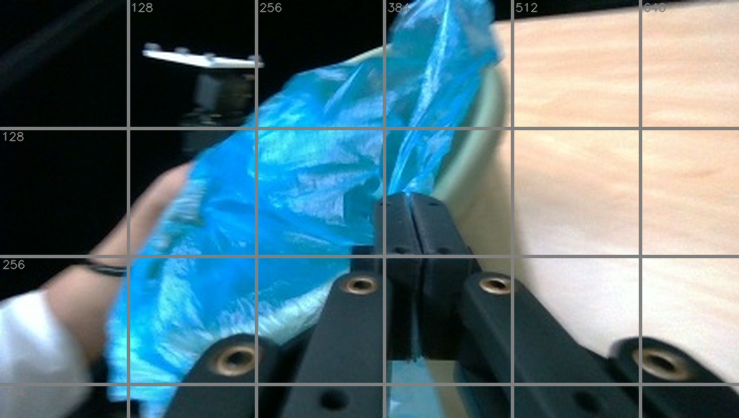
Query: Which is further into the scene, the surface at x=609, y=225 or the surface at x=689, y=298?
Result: the surface at x=609, y=225
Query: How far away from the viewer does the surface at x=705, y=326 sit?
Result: ~228 millimeters
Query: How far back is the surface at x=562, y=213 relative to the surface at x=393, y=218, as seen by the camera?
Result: ~235 millimeters
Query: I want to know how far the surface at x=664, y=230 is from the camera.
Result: ~278 millimeters
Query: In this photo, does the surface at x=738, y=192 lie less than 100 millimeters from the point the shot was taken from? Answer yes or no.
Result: no
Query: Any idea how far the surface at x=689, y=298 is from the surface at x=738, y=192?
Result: ~96 millimeters
